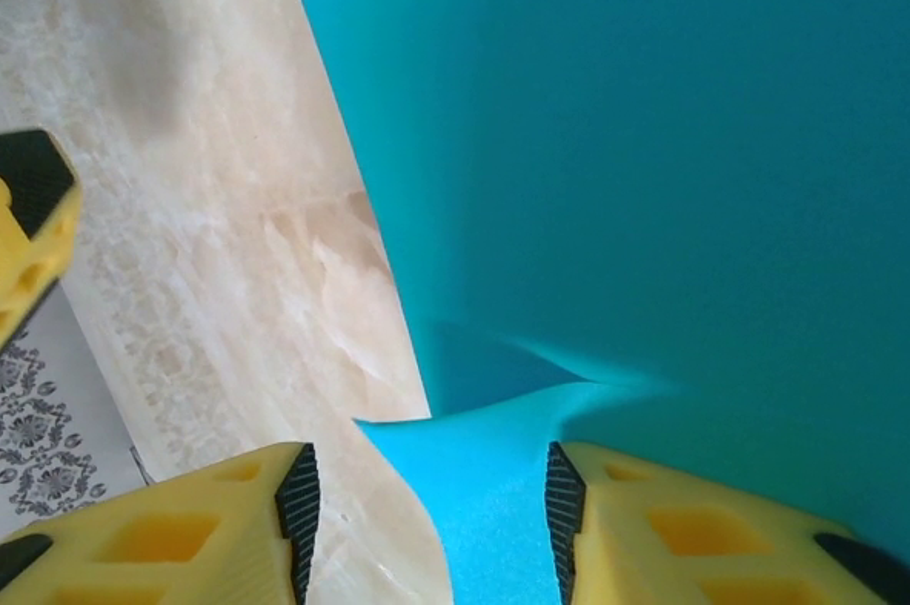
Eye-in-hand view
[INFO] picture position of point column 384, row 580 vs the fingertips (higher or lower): lower
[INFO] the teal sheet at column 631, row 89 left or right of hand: right
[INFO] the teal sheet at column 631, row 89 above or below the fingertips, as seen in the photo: above
